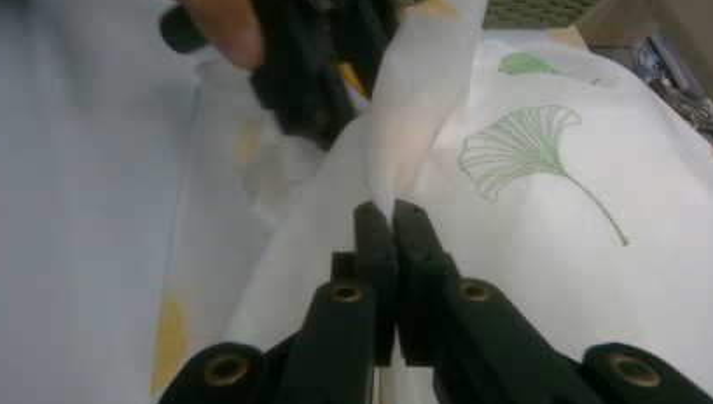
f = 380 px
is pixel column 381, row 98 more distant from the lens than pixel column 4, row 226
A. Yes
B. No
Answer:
B
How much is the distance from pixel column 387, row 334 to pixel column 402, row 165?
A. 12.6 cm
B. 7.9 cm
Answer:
B
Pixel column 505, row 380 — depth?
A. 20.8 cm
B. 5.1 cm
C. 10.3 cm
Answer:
B
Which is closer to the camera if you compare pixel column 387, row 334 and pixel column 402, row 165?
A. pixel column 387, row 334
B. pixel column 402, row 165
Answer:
A
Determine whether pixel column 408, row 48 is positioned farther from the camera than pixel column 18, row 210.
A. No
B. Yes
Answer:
A
